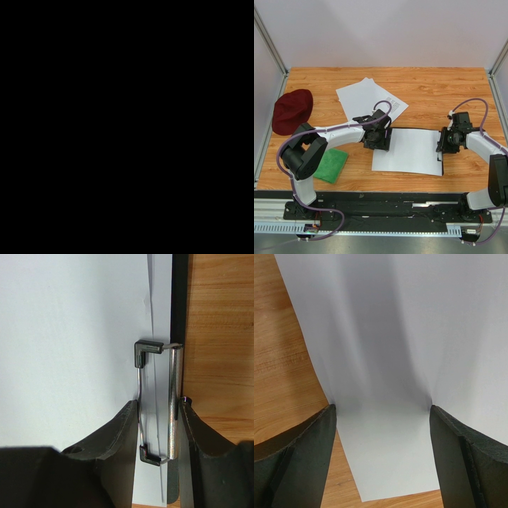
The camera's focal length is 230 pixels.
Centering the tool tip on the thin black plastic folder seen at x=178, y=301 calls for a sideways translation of 0.5 in to the right.
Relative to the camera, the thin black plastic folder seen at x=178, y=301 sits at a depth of 4.7 in.
